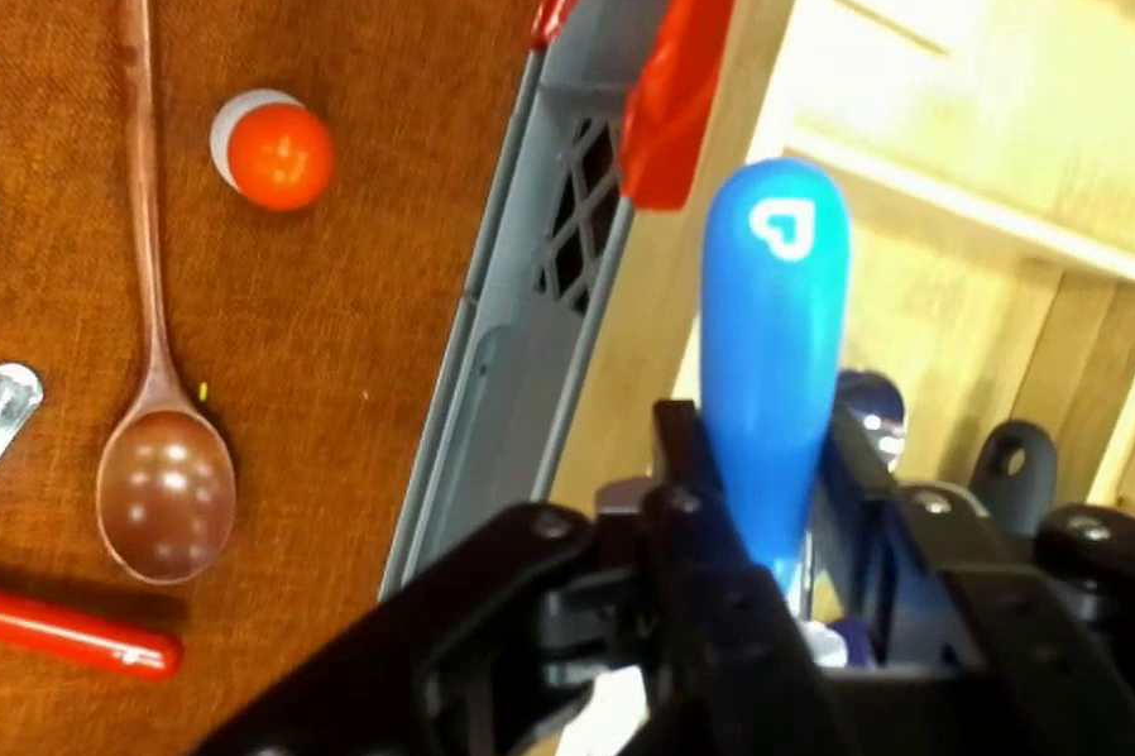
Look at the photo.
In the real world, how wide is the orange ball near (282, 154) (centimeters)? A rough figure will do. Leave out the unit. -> 3
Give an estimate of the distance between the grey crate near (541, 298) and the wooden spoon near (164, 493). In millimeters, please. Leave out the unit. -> 144
